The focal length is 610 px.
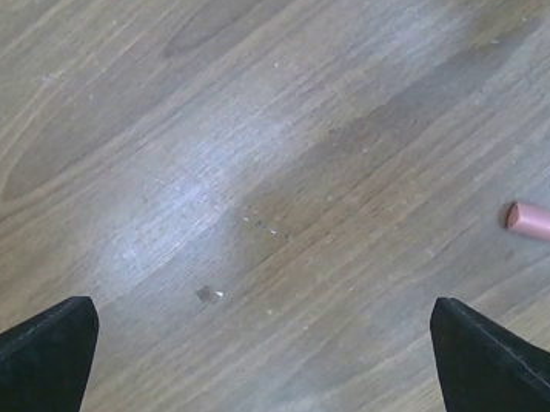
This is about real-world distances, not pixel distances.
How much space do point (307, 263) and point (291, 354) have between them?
0.137ft

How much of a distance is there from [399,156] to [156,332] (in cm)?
13.1

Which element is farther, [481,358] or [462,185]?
[462,185]

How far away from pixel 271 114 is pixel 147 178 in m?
0.060

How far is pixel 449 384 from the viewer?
13.3 cm

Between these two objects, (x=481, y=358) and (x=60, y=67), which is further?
(x=60, y=67)

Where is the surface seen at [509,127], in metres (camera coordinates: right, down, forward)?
(0.096, -0.032, 0.247)

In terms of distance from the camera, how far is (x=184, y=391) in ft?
0.887

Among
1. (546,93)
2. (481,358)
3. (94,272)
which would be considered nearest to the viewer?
(481,358)

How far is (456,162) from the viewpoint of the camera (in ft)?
0.822

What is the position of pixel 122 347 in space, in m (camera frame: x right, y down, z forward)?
(-0.069, 0.064, 0.271)

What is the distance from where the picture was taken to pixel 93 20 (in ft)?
0.842

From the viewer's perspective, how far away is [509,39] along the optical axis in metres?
0.244

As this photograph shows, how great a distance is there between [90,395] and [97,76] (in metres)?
0.143

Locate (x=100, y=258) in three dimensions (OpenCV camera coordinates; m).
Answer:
(-0.077, 0.023, 0.267)

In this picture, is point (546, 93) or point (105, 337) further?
point (105, 337)

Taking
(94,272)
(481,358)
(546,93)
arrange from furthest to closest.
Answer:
(94,272)
(546,93)
(481,358)

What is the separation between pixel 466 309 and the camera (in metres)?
0.131

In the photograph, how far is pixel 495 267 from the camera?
0.254 m

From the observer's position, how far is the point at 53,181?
0.870 feet

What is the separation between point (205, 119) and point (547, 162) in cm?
14.4

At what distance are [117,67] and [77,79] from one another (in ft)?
0.060

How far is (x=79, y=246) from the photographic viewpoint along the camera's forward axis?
0.267 m
